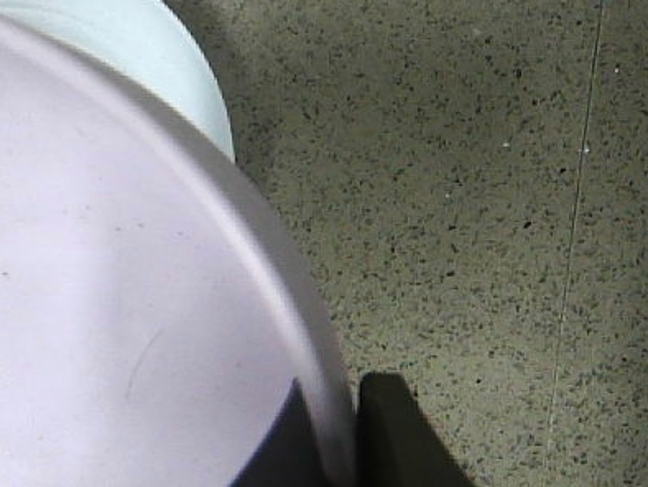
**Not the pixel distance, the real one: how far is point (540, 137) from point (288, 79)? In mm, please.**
116 mm

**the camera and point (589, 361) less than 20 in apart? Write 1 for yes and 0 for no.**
1

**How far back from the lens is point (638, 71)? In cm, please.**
36.1 cm

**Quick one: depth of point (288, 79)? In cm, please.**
37.1 cm

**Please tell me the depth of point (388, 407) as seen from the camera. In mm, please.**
104 mm

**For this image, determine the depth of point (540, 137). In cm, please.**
35.7 cm

